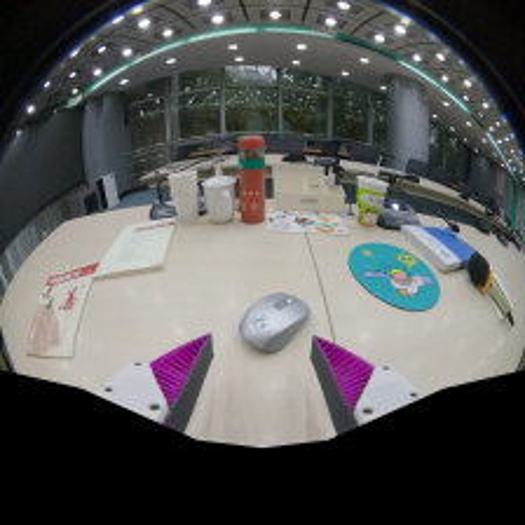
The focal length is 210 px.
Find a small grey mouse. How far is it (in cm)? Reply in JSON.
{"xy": [275, 319], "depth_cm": 23.0}
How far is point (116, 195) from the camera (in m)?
3.373
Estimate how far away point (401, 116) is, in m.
2.435
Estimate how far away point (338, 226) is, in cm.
52.0
